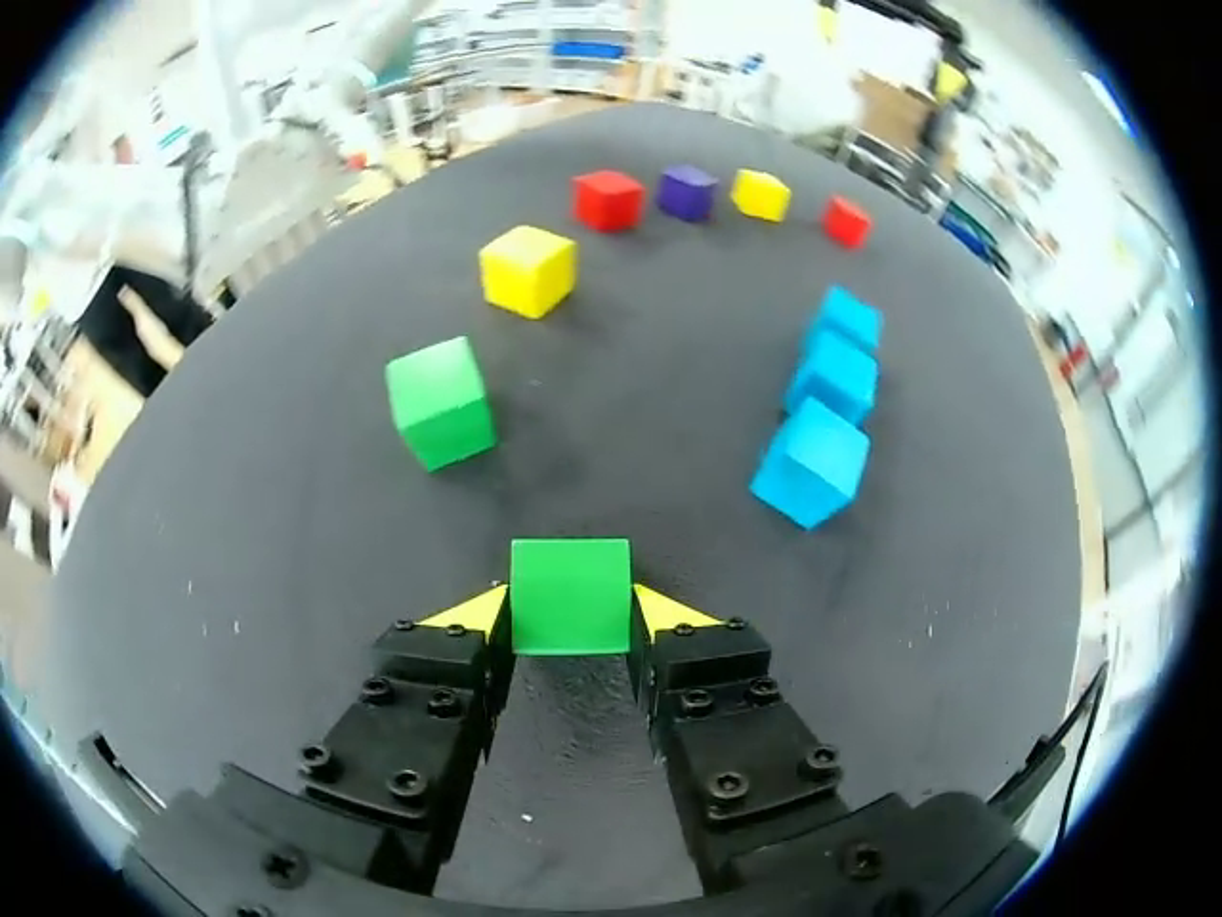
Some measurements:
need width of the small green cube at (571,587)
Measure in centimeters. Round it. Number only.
3

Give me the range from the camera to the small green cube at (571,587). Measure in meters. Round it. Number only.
0.10

